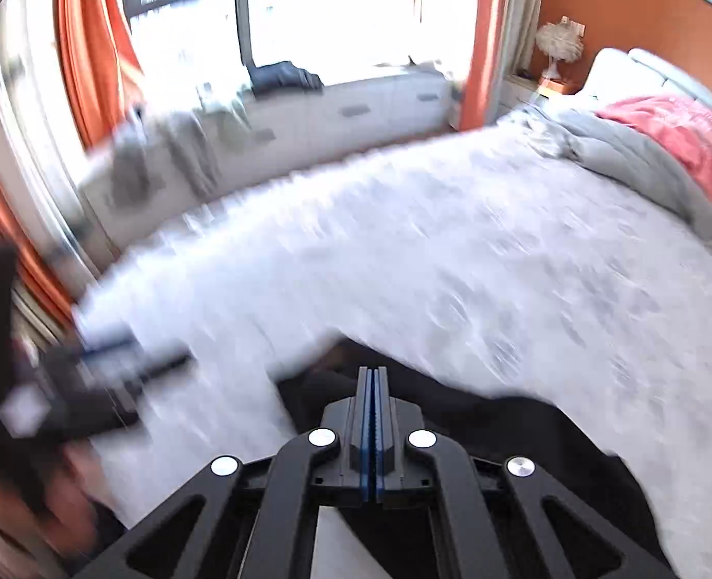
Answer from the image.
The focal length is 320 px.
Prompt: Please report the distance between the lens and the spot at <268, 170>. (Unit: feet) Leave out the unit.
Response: 4.2

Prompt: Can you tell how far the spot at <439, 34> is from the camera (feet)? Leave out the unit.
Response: 4.3

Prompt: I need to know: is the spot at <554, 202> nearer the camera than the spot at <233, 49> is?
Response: yes

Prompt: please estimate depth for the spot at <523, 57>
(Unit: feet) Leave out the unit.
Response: 4.5

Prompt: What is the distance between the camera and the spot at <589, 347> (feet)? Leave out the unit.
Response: 1.0

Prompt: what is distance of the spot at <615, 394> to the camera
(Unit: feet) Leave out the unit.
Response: 0.9

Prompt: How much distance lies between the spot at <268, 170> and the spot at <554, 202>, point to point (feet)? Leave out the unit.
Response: 3.7

